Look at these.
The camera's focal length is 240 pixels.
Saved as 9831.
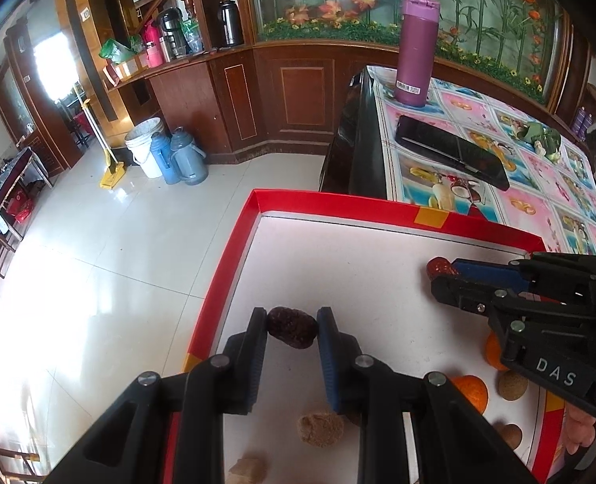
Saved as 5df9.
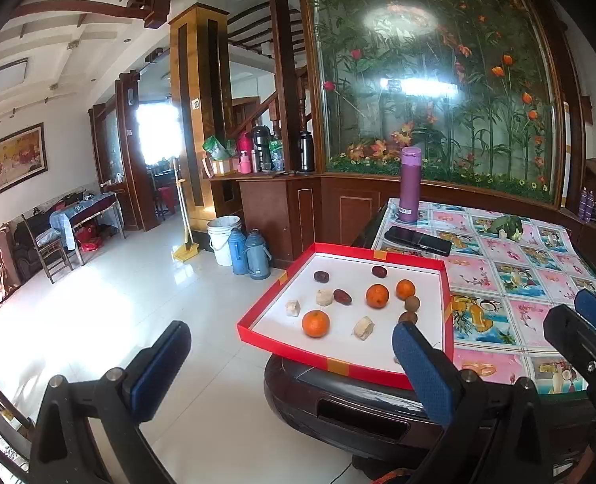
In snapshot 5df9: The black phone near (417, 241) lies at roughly 53.2cm from the camera.
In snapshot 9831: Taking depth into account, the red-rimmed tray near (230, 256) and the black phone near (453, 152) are 28.4cm apart.
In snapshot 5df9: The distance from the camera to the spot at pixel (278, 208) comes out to 172.5cm.
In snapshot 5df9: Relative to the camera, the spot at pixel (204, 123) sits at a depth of 182.1cm.
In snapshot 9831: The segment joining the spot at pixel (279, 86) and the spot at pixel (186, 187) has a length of 82.7cm.
